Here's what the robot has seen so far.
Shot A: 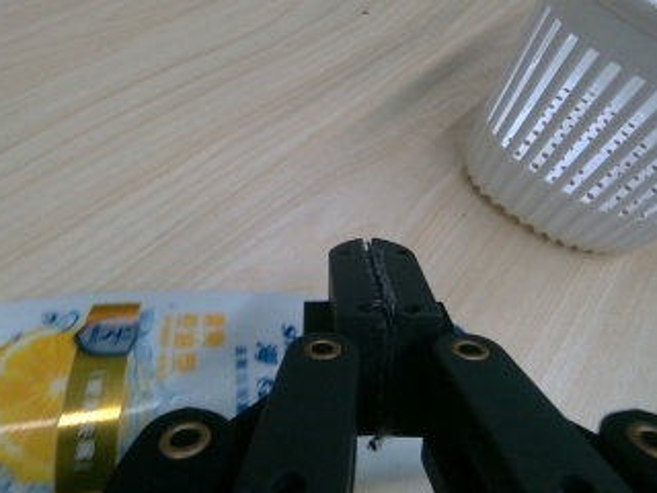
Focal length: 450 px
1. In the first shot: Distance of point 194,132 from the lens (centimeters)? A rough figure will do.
21 cm
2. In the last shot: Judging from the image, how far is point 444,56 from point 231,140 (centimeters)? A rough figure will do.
15 cm
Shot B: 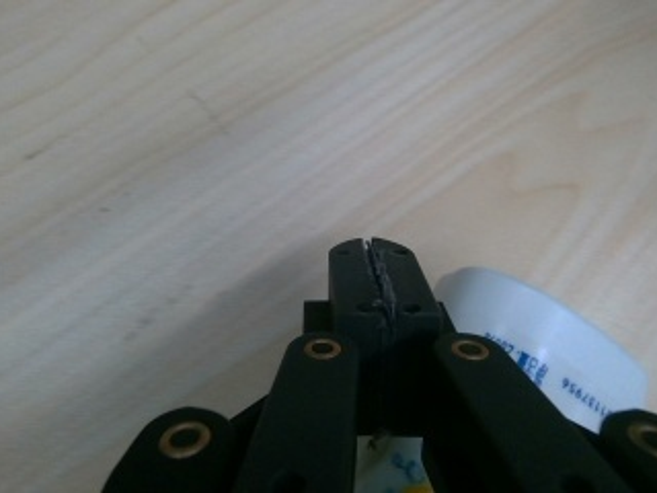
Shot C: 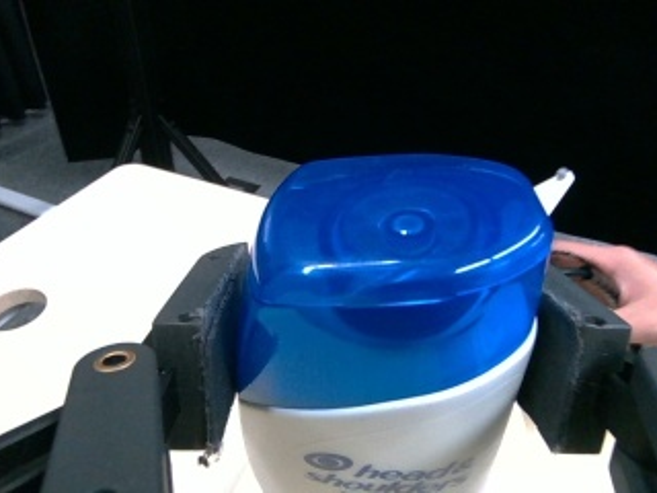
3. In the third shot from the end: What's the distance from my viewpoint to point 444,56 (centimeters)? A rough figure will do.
27 cm
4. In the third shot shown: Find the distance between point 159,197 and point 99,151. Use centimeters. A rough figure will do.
117 cm
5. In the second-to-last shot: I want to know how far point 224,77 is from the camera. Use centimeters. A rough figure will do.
14 cm
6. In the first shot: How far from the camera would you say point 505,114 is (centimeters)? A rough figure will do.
19 cm
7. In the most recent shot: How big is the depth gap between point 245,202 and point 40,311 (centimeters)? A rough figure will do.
13 cm
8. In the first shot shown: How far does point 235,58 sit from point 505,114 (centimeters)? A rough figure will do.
14 cm
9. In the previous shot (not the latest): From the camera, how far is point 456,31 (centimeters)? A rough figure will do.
16 cm
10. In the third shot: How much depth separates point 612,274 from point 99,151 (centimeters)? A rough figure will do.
118 cm
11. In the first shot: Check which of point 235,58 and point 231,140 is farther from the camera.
point 235,58
